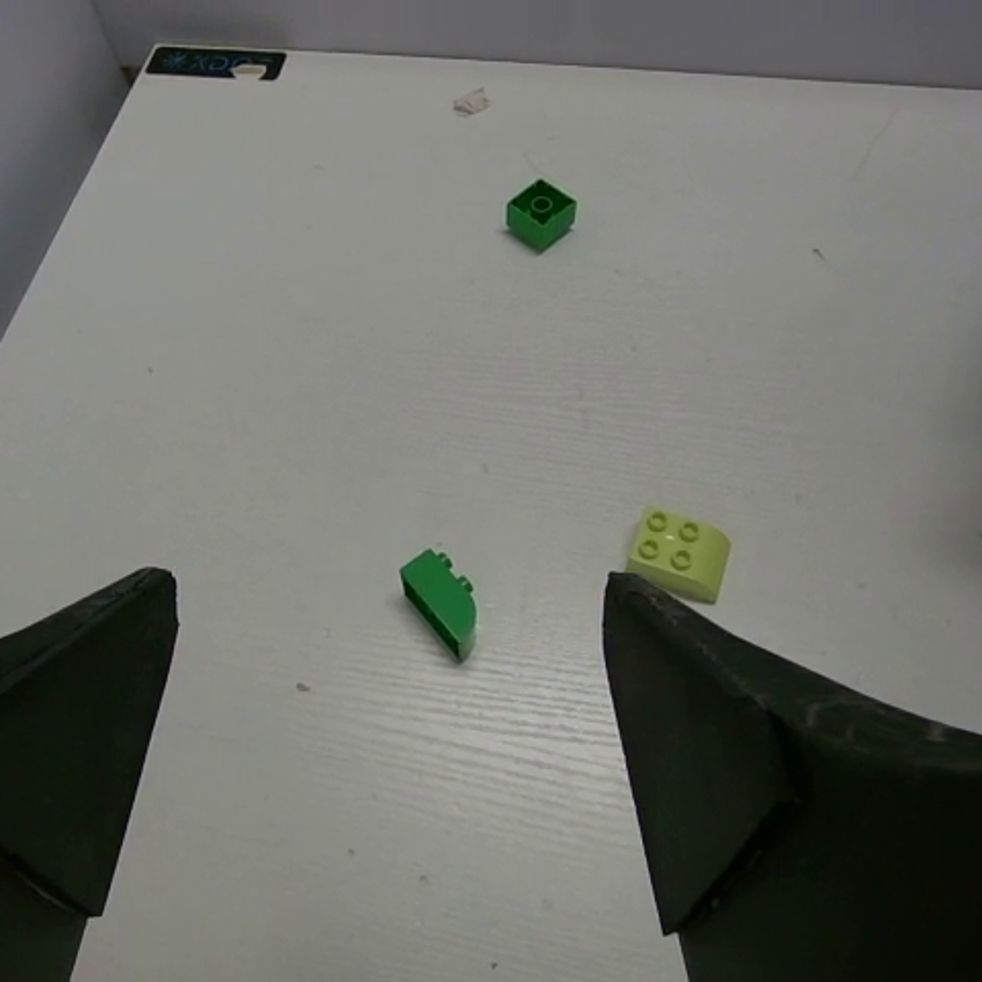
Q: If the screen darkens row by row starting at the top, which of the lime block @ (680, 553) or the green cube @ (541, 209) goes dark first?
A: The green cube.
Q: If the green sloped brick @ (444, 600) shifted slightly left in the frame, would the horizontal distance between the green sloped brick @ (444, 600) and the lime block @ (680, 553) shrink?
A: No.
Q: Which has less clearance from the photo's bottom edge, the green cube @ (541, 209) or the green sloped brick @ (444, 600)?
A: The green sloped brick.
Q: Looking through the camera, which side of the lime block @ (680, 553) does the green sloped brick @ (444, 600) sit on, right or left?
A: Left.
